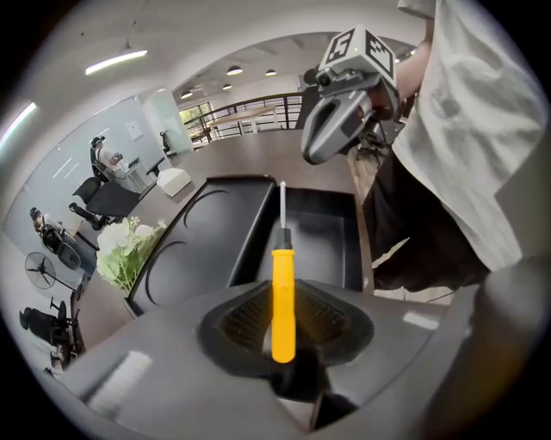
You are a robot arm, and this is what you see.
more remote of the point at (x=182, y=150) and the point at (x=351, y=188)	The point at (x=182, y=150)
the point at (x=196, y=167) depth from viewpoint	49 centimetres
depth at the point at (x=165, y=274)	12 centimetres
